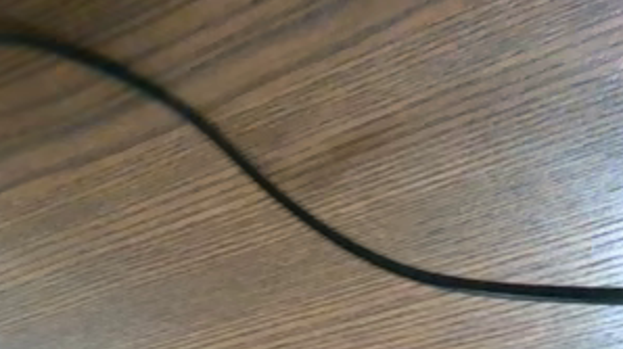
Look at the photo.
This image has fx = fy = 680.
**Along the viewing direction, how far away is the spot at pixel column 42, row 193? (Unit: millimeters) Return JSON.**
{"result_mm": 193}

**what is distance between the spot at pixel column 379, row 337 and the spot at pixel column 42, row 32
(Unit: millimeters) Return JSON.**
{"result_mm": 129}

**How much distance separates the camera from the spot at pixel column 571, row 134? (Unit: millimeters) Return JSON.**
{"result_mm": 181}

**Quick sanity check: the spot at pixel column 17, row 97 more than 400 millimeters out from the camera? Return JSON.**
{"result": false}

**Quick one: depth of the spot at pixel column 42, row 32? (Unit: millimeters) Return JSON.**
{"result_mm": 176}

**Compute the depth of the spot at pixel column 327, row 320 in camera coordinates. (Unit: millimeters) Return JSON.**
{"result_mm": 203}

